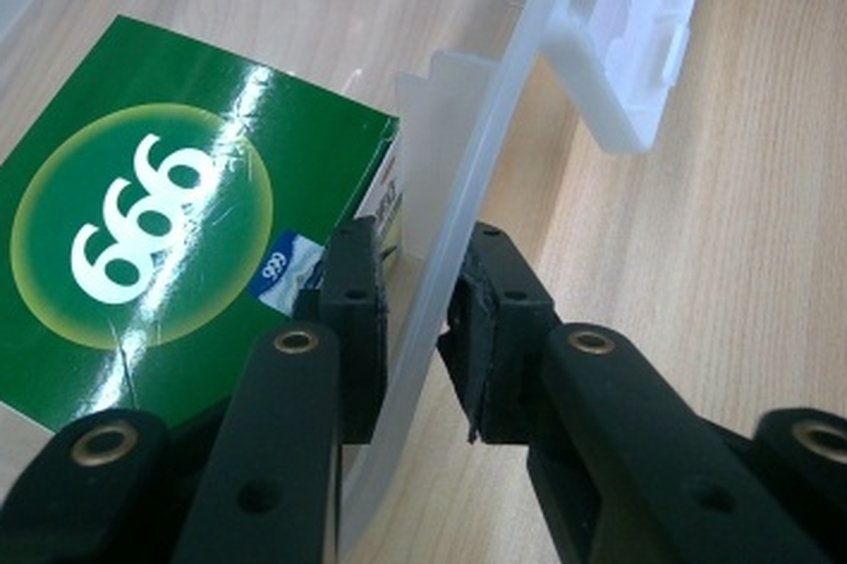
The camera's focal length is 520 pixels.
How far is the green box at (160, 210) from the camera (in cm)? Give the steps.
True size: about 8.3 cm
Opposite edges: (18, 410), (262, 67)
Size in the image = sqrt((262 - 18)^2 + (410 - 67)^2) = 421 px
Distance from the camera = focal length * true size / size in the image = 520 * 8.3 / 421 = 10.3 cm
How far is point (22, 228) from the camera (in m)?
0.104
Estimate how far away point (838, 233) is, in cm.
18.1
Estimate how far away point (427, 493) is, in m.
0.160
